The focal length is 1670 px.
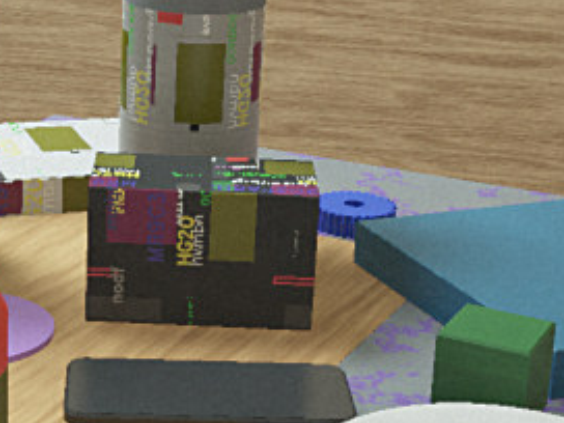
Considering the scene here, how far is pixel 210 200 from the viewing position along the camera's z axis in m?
0.91

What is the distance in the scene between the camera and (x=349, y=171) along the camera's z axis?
1233 mm

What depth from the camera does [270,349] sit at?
2.987 ft

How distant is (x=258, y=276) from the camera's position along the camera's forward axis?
926mm

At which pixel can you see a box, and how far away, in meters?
(202, 241), 0.918 meters

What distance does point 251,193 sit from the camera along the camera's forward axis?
2.988 feet

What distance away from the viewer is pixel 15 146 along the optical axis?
1153mm
